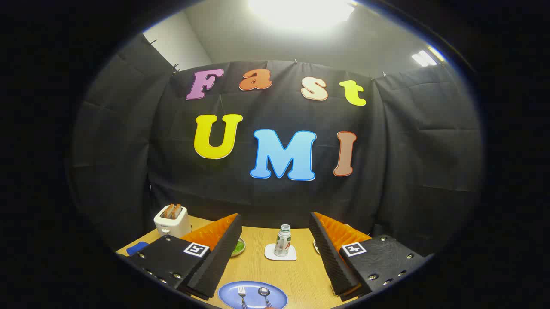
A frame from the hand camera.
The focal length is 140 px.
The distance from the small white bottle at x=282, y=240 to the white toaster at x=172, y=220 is 45.6 centimeters.
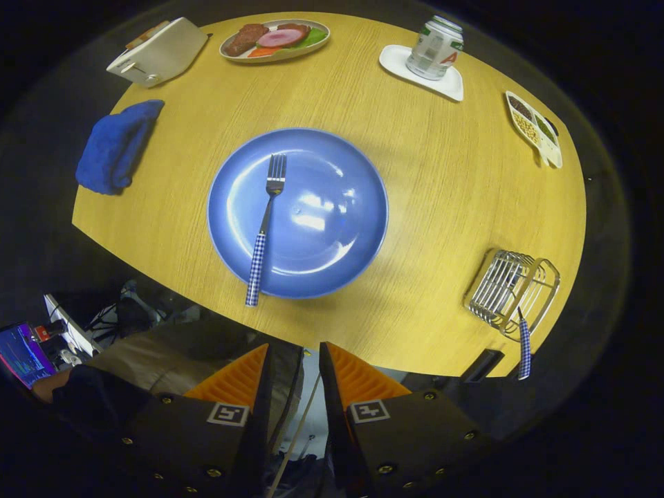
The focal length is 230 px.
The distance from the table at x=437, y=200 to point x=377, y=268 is 12.5 centimeters.
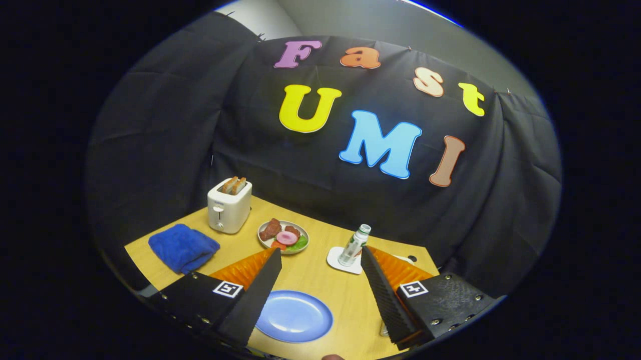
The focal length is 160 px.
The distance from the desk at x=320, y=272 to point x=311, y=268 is 3.6 centimeters.
